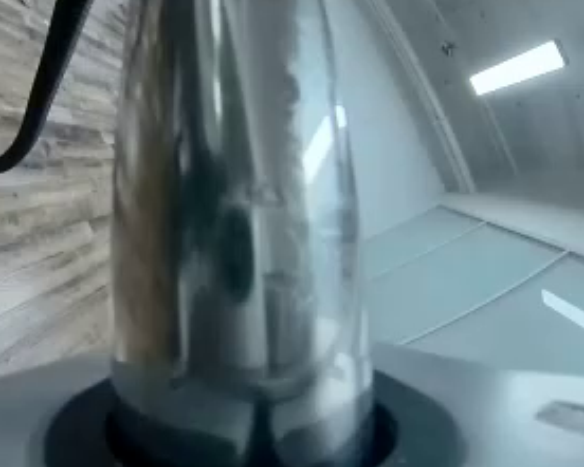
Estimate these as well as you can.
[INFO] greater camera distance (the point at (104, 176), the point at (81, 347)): The point at (104, 176)
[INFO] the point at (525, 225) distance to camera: 2.56 m
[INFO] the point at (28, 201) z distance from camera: 0.93 m
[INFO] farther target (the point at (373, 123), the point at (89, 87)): The point at (373, 123)
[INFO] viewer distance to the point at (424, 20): 3.49 m
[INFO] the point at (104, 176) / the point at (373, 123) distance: 3.55 m
